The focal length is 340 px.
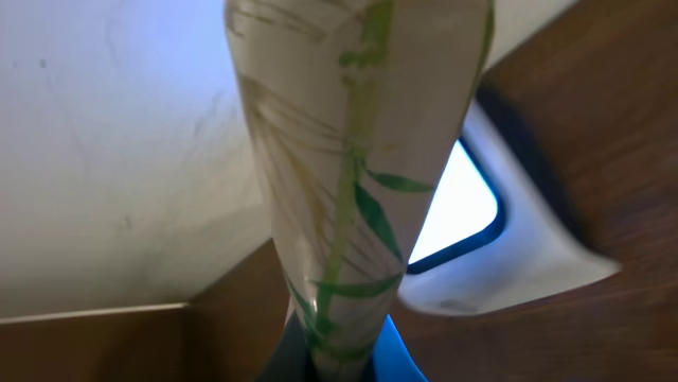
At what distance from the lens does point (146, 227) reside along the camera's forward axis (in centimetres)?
37.3

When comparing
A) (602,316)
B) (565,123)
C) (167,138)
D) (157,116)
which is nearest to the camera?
(602,316)

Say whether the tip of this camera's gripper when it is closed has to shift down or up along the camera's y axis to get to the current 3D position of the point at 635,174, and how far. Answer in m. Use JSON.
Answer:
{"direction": "up", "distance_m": 0.042}

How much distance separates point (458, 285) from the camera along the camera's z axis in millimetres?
157

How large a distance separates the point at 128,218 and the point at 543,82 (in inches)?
14.48

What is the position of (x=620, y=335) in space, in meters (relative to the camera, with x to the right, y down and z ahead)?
(0.126, 0.065, 0.151)

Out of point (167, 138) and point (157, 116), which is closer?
point (157, 116)

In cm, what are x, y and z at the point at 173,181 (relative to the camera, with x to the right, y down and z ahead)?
(-14.0, -0.7, 29.6)

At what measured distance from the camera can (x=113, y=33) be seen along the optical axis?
160 millimetres

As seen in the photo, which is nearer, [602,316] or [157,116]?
[602,316]

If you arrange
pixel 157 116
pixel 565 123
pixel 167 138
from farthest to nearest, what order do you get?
1. pixel 167 138
2. pixel 157 116
3. pixel 565 123

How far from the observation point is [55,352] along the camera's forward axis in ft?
2.04

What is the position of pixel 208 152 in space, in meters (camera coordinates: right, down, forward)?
(-0.099, -0.029, 0.265)

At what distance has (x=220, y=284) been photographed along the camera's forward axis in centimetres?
59.8

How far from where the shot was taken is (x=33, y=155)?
228 millimetres

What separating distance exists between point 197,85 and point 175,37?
0.03 m

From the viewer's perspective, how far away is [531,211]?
0.13 metres

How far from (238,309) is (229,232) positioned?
0.16m

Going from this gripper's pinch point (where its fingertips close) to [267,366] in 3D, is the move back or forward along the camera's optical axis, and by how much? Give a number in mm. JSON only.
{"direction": "back", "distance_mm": 35}

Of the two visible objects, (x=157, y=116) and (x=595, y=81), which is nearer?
(x=595, y=81)

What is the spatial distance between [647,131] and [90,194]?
1.219ft

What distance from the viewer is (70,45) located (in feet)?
0.53

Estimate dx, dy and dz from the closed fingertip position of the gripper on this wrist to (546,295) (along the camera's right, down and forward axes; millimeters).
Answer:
(108, 19, 81)

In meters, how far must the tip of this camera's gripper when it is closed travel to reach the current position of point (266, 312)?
0.38

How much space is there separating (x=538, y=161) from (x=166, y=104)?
0.22 meters

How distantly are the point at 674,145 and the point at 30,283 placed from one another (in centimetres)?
65.2

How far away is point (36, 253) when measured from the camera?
0.38 metres
